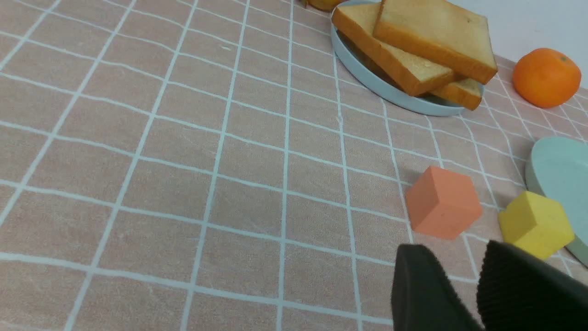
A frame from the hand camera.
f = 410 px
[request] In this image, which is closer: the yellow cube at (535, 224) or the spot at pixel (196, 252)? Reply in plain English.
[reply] Closer: the spot at pixel (196, 252)
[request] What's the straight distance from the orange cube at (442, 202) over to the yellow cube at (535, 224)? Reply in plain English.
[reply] Roughly 8.6 centimetres.
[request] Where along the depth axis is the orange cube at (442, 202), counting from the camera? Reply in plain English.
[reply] Estimated at 28.2 centimetres.
